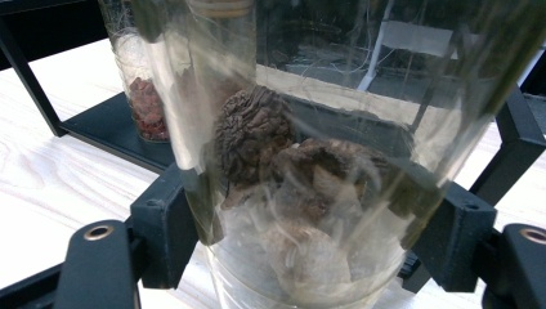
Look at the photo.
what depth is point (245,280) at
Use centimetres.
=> 7.3cm
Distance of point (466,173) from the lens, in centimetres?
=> 30.1cm
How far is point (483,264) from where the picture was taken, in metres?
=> 0.067m
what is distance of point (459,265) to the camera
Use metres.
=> 0.070m
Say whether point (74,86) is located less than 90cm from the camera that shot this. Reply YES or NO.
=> YES
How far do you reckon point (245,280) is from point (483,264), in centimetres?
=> 5.8cm
